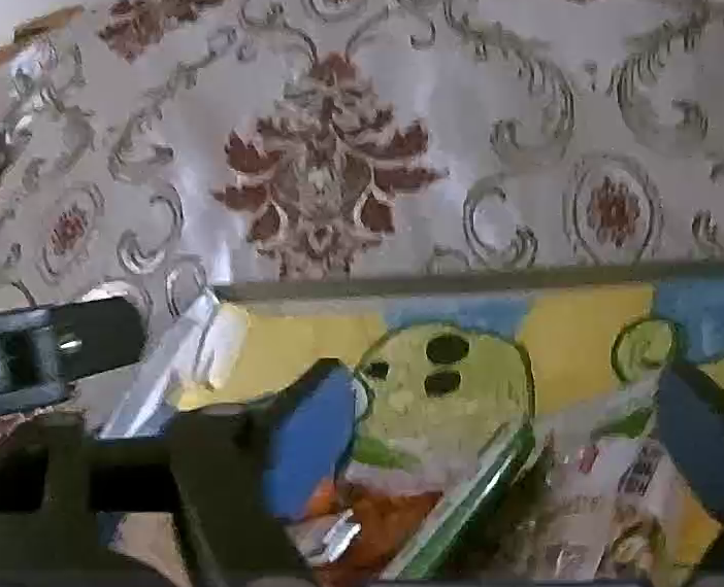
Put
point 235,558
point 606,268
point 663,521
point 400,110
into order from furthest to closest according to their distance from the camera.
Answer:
1. point 400,110
2. point 606,268
3. point 663,521
4. point 235,558

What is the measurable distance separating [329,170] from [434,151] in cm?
7.4

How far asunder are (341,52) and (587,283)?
11.24 inches

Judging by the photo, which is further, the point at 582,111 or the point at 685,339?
the point at 582,111

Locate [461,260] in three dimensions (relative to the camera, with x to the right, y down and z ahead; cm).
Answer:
(6.1, -2.0, 46.7)

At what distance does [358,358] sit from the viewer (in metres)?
0.441

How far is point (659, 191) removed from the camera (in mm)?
444

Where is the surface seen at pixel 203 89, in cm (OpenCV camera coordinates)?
(-13.1, -16.0, 59.5)

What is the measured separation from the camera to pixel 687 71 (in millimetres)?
482

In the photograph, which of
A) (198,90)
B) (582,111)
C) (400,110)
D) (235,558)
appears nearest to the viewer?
(235,558)

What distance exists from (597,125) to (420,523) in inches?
11.86

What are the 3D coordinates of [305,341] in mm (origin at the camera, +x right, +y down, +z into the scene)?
(-34, 29, 463)

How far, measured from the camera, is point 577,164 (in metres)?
0.474

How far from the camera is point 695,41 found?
497 mm

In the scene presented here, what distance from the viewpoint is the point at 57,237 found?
21.69 inches

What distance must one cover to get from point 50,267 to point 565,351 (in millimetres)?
374

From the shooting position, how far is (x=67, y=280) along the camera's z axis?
20.76 inches

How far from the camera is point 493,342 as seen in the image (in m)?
0.412

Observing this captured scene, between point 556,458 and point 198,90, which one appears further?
point 198,90

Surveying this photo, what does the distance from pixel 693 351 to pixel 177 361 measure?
11.62 inches

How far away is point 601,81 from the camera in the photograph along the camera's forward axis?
0.486 m

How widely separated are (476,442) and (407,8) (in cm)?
36.7

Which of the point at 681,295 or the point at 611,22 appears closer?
the point at 681,295
